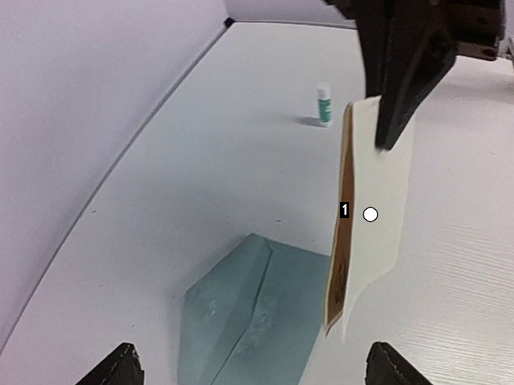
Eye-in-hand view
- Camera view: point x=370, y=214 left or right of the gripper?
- right
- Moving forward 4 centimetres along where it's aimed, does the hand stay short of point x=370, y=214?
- yep
